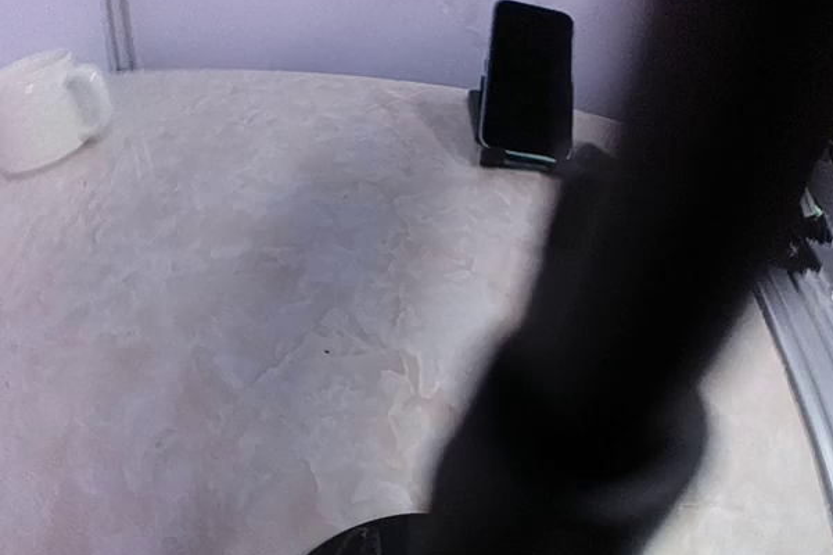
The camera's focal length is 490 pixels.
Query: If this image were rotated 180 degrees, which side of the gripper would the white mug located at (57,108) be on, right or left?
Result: Right.
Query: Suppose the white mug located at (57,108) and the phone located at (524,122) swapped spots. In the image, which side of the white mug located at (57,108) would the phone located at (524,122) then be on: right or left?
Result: Left.
